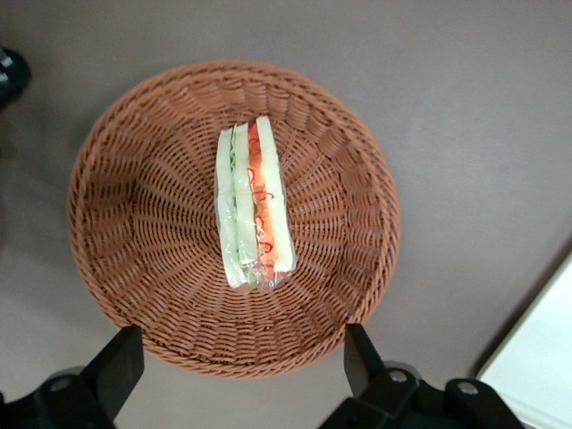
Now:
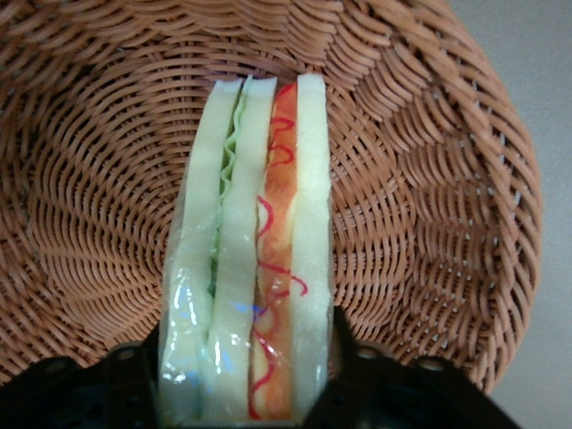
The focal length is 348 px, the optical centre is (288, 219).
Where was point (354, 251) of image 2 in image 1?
[311, 200]
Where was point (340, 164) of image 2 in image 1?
[289, 156]
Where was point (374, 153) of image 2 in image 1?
[305, 146]
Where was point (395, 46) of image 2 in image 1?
[290, 96]
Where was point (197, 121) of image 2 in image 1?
[214, 152]
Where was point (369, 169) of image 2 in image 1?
[305, 154]
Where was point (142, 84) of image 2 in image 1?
[184, 143]
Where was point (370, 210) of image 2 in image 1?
[312, 175]
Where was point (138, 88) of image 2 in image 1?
[183, 146]
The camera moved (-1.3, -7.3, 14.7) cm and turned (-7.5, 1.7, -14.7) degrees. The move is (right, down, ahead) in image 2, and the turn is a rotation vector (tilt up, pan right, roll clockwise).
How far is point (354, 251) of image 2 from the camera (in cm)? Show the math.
Same point in image 1: (311, 200)
Lens distortion: small
Without the rotation = (311, 200) rotated by (7.5, -1.7, 14.7) degrees = (311, 160)
Parallax in y = 160 - 251 = -91 px
Pixels from centre = 160 - 219 = -59 px
Depth = (focal length * move down - pixels from centre * move ahead) / parallax = (348 * (-7.3) - (-59) * 14.7) / (-91) = (-2540.4 - (-867.3)) / (-91) = -1673.1 / (-91) = 18.4 cm
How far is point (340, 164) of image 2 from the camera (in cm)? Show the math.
Same point in image 1: (289, 156)
Lens distortion: small
Without the rotation = (289, 156) rotated by (7.5, -1.7, 14.7) degrees = (301, 109)
Parallax in y = 109 - 164 = -55 px
Pixels from centre = 109 - 219 = -110 px
Depth = (focal length * move down - pixels from centre * move ahead) / parallax = (348 * (-7.3) - (-110) * 14.7) / (-55) = (-2540.4 - (-1617)) / (-55) = -923.4 / (-55) = 16.8 cm
